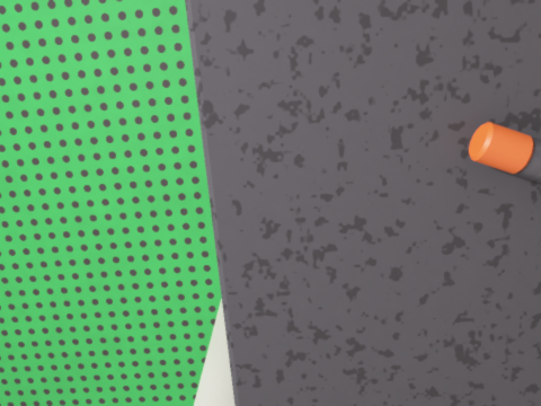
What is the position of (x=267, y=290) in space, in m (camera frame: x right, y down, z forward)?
(-0.001, 0.030, 0.171)

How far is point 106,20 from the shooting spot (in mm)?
1032

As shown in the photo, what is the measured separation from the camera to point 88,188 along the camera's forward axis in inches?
44.83

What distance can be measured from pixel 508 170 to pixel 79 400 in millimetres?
1397

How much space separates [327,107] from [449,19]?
41 mm

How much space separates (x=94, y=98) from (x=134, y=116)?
0.094 metres

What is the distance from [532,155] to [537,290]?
0.050m

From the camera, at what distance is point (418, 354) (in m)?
0.176

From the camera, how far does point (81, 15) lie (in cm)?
103.0

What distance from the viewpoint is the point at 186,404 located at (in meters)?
1.302

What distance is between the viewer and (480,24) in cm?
14.5

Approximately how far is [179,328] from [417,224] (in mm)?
1149

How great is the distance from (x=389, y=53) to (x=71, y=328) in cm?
127.2

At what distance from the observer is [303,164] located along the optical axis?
158mm

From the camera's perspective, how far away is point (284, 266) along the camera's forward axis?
0.551 feet

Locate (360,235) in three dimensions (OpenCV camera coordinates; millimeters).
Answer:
(29, 10, 164)

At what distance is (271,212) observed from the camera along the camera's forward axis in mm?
163

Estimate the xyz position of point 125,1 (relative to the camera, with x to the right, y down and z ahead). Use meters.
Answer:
(-0.295, -0.409, 1.020)
